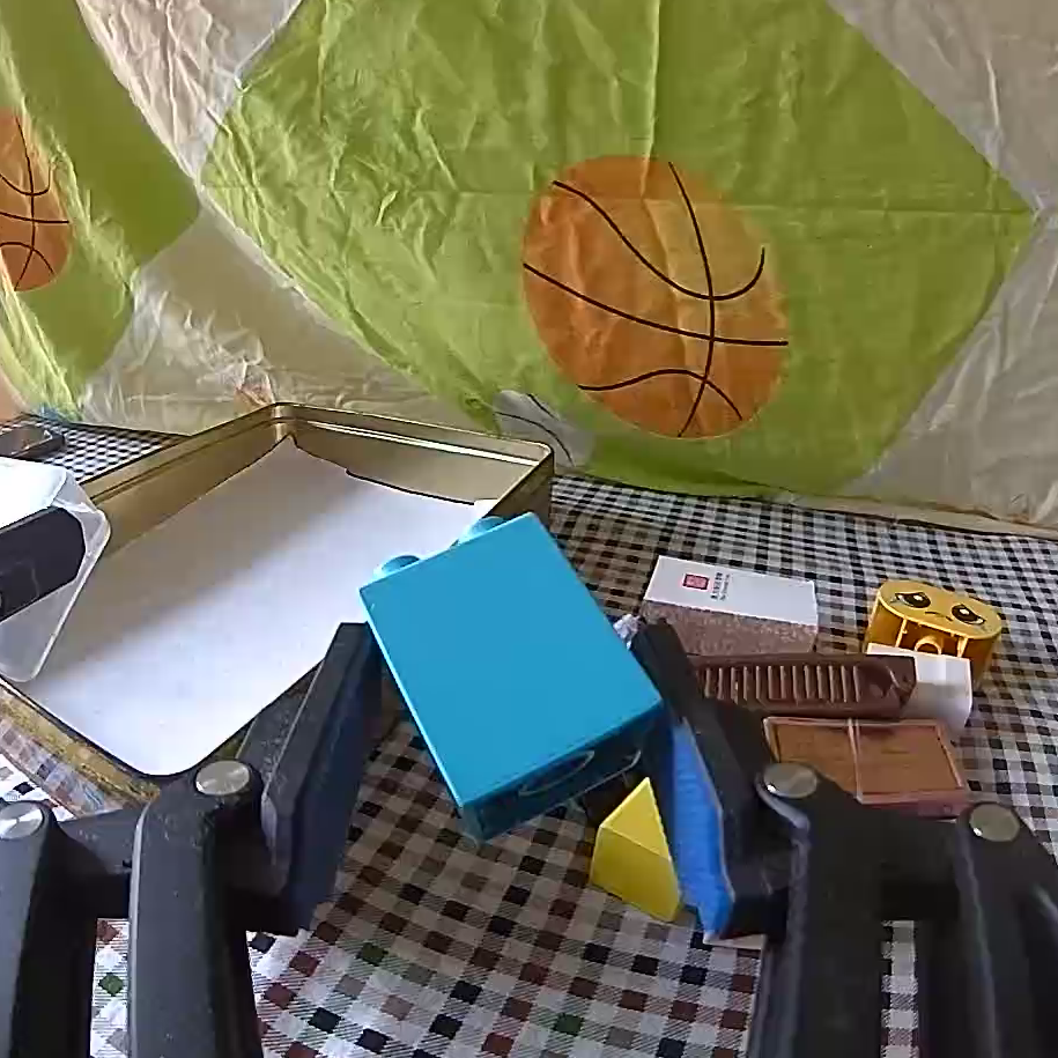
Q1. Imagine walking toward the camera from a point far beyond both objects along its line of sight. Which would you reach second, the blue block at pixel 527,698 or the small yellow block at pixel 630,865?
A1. the blue block

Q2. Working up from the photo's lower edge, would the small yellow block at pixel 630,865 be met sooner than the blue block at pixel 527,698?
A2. yes

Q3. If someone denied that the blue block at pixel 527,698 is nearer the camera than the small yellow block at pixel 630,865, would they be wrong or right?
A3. wrong

